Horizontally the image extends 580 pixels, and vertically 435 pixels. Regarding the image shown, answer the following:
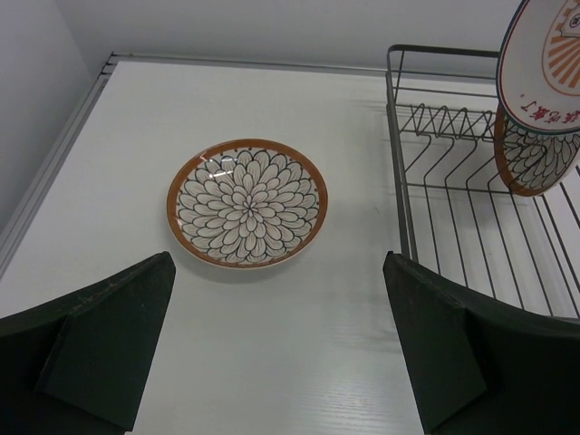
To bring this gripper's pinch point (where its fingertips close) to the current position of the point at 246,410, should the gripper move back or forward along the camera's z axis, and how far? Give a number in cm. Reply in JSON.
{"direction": "forward", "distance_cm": 20.5}

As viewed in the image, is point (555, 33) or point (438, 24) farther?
point (438, 24)

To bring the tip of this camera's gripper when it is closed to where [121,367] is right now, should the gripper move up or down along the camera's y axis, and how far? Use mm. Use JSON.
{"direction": "down", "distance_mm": 26}

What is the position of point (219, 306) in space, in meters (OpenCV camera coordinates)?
(-0.086, 0.103, 0.413)

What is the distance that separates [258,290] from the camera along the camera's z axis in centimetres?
42.5

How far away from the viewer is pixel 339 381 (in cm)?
37.2

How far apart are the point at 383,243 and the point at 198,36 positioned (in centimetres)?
54.1

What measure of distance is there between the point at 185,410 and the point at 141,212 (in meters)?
0.26

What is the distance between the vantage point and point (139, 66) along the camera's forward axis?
0.67 metres

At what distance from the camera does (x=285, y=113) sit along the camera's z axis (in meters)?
0.60

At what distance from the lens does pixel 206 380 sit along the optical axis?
0.37 m

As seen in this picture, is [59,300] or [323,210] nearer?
[59,300]

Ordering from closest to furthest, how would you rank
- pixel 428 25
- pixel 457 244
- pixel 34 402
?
1. pixel 34 402
2. pixel 457 244
3. pixel 428 25

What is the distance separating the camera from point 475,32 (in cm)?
66.4

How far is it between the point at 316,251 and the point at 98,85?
0.53 m

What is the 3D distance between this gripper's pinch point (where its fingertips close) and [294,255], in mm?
262

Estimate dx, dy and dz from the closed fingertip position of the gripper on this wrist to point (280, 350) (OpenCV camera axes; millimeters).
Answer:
(-7, 126, 238)

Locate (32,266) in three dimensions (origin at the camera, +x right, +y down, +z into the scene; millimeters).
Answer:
(-321, 60, 432)

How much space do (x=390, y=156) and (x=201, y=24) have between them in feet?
1.44

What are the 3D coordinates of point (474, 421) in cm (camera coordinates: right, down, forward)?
(4.2, 4.7, 8.1)

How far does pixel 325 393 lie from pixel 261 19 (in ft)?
2.07

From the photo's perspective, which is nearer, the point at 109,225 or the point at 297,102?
the point at 109,225

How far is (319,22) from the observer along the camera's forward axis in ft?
2.16

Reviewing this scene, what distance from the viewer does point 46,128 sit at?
641mm

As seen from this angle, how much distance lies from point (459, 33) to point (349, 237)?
490 millimetres

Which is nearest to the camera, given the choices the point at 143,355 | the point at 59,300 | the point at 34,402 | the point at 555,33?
the point at 34,402

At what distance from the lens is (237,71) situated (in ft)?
2.18
